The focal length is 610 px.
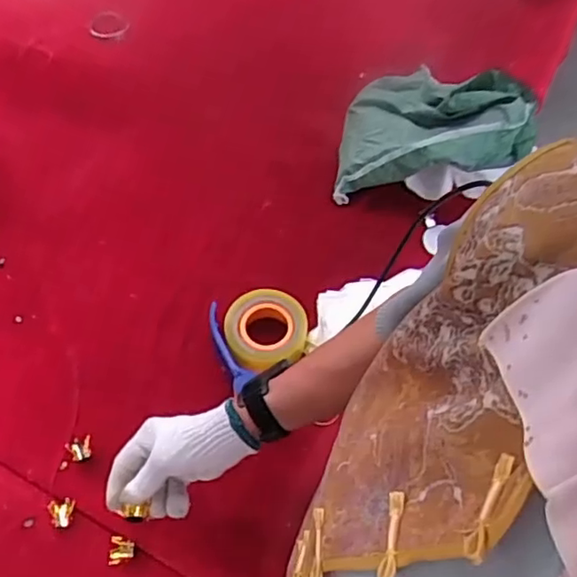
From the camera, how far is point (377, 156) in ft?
3.040

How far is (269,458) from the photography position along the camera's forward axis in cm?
75.4

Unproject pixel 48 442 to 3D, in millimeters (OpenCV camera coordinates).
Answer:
(-304, 195, 775)

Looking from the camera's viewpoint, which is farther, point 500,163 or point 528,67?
point 528,67

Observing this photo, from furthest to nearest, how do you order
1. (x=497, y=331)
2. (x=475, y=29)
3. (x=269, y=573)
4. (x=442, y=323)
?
(x=475, y=29)
(x=269, y=573)
(x=442, y=323)
(x=497, y=331)

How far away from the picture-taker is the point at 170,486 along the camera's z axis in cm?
65.8

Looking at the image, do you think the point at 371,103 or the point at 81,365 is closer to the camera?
the point at 81,365

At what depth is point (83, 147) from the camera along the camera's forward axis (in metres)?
1.038

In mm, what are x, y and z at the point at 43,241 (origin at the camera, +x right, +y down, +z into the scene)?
(-369, -71, 923)

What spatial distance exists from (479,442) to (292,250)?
2.164 feet

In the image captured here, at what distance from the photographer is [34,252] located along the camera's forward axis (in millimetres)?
914

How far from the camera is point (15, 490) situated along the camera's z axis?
0.746m

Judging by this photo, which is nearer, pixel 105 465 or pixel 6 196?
pixel 105 465

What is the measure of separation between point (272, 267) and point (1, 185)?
19.19 inches

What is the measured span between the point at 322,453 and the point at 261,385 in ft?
0.593

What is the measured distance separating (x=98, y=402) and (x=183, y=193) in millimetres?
384

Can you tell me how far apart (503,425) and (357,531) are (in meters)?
0.129

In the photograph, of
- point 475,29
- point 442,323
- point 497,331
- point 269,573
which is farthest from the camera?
point 475,29

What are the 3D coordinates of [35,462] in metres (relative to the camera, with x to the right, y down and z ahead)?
(-0.316, 0.216, 0.762)

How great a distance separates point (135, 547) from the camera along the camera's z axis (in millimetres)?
709

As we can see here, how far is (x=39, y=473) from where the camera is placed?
755 millimetres

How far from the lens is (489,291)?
293 millimetres

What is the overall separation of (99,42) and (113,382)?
0.737 metres
